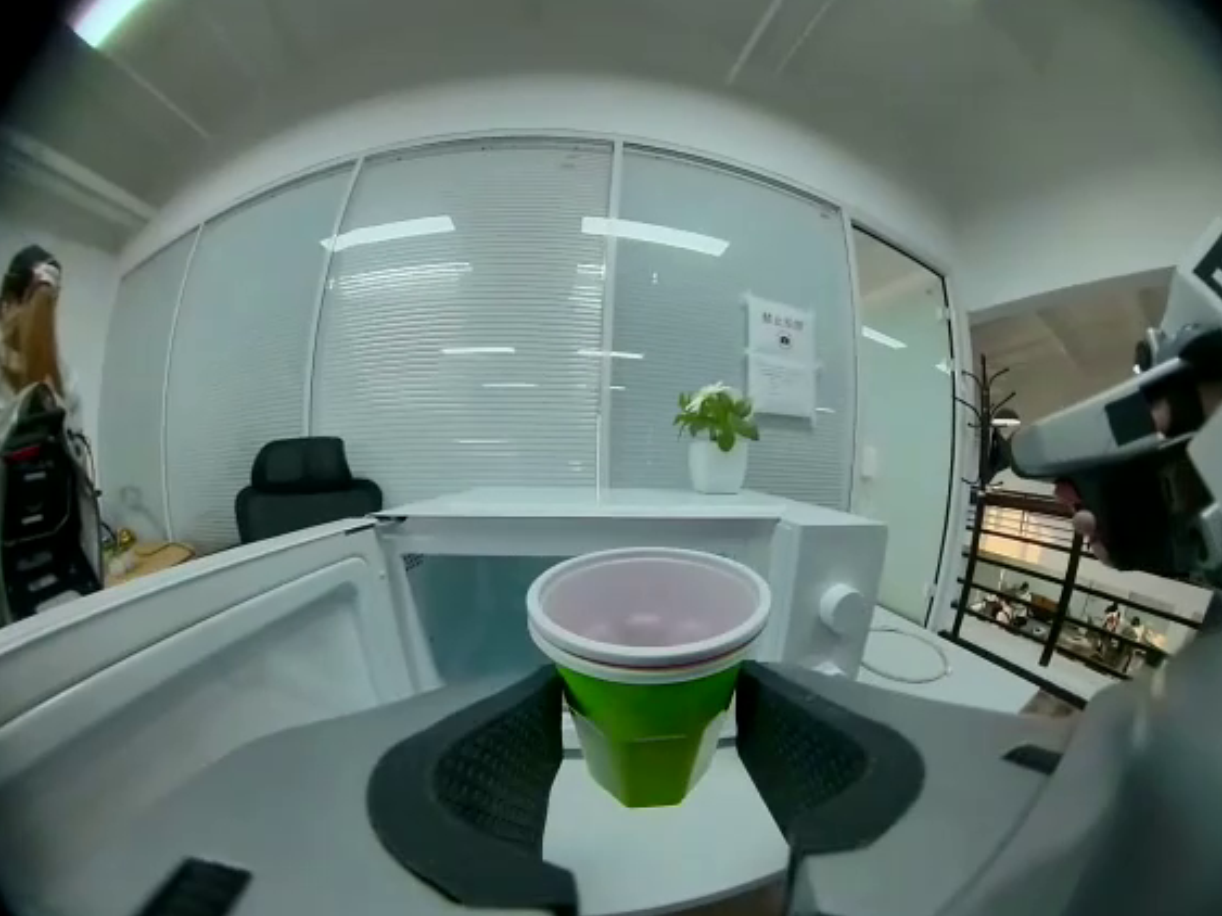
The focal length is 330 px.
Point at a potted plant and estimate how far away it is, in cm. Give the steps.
Pixel: (717, 413)
Edge pixels: (691, 447), (756, 428)
Apparent span = √((756 - 691)² + (447 - 428)²) = 68 px
Physical span ≈ 8.7 cm
Distance from the camera = focal length · physical span / apparent span = 330 · 8.7 / 68 = 42.2 cm
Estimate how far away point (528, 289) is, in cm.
100.6
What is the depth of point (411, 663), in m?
0.260
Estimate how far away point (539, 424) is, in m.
1.087
